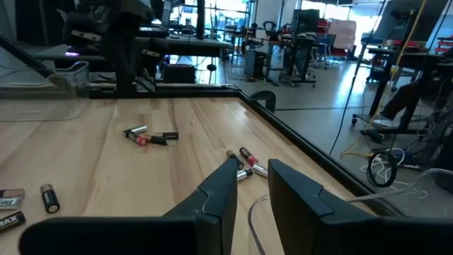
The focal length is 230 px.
Suppose the small grey battery near 258,168 is dragged straight away from the small black-and-copper cylindrical battery near 47,192. Which way does it move in the camera's view, left or right?
right
To switch this shot from landscape to portrait, suppose you rotate it a quarter turn to the left, counterclockwise. Would the small grey battery near 258,168 then sit above or below the small black-and-copper cylindrical battery near 47,192?
above
